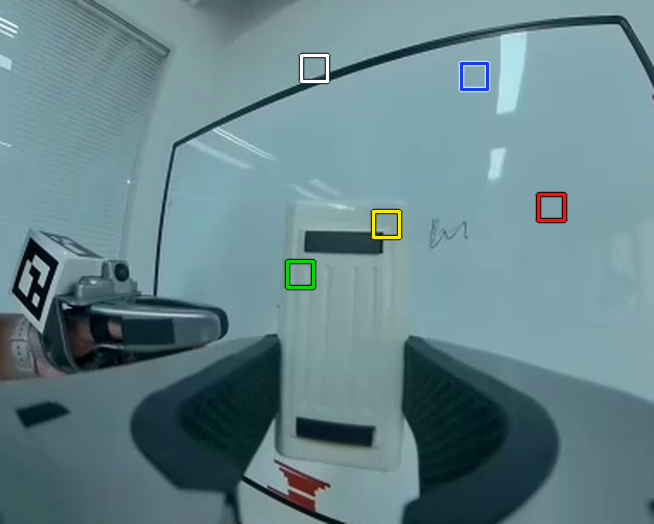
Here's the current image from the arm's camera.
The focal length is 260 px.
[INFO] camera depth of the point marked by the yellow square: 9.7 cm
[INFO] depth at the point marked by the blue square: 31.1 cm
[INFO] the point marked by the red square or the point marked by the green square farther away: The point marked by the red square
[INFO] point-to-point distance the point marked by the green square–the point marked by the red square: 35.8 cm
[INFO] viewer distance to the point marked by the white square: 86.8 cm
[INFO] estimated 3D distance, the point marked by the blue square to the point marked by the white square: 79.9 cm
